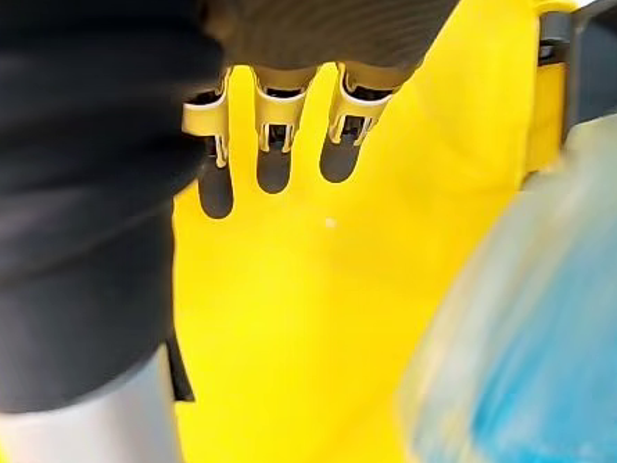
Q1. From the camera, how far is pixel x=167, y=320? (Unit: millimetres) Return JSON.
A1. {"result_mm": 63}

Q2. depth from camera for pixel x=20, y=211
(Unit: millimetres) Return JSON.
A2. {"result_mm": 43}

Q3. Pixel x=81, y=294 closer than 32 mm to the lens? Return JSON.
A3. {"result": false}

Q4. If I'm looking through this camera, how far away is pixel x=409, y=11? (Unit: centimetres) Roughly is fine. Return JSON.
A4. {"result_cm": 8}

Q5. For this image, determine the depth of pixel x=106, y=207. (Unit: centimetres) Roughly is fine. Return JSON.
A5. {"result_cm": 5}

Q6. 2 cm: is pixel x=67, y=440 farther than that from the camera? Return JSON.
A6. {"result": true}

